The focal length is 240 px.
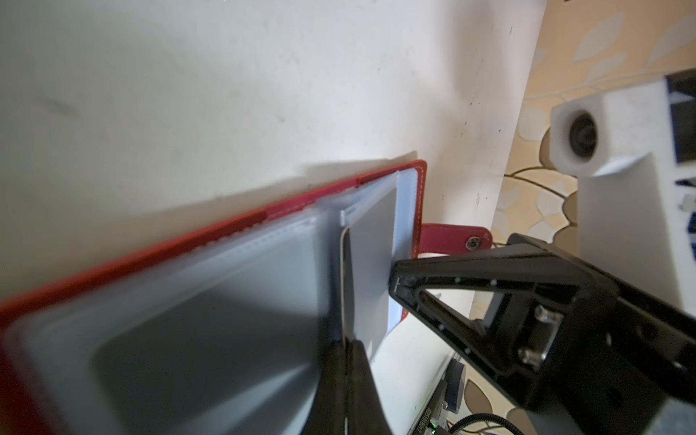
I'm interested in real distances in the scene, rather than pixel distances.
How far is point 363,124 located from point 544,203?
1.864 ft

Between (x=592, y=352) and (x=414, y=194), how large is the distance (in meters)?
0.098

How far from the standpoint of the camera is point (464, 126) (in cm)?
19.1

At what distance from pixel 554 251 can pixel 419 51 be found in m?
0.116

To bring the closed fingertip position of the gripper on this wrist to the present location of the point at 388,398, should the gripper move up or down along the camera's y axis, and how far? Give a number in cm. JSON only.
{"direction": "down", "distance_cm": 8.7}

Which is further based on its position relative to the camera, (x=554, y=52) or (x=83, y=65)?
(x=554, y=52)

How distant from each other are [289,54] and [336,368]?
0.084m

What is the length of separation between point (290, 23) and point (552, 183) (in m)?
0.602

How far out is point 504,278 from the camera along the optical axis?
11.3cm

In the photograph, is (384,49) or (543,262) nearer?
(384,49)

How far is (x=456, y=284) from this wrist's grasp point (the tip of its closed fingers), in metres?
0.065

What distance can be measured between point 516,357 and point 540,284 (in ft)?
0.122

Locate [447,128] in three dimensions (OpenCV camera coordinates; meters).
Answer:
(0.067, -0.055, 0.161)

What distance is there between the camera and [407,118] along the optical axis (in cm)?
11.1

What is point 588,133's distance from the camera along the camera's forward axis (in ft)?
0.355

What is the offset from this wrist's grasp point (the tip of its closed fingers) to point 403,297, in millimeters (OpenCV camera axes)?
(32, -7, 44)

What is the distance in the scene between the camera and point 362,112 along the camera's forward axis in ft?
0.273

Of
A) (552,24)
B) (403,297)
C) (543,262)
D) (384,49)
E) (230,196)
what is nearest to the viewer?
(230,196)

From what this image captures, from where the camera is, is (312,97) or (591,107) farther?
(591,107)

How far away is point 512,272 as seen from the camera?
112mm

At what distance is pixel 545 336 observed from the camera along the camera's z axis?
111mm

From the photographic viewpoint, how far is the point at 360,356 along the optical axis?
0.083 meters

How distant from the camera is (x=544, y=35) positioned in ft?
1.583

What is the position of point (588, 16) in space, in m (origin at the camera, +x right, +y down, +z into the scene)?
(0.445, -0.345, 0.446)

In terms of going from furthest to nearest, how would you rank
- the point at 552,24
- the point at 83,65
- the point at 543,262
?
1. the point at 552,24
2. the point at 543,262
3. the point at 83,65

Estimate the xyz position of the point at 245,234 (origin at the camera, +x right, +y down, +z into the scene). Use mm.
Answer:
(-26, 4, 61)

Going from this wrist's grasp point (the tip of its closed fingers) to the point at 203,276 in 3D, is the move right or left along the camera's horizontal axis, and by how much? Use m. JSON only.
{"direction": "left", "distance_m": 0.032}
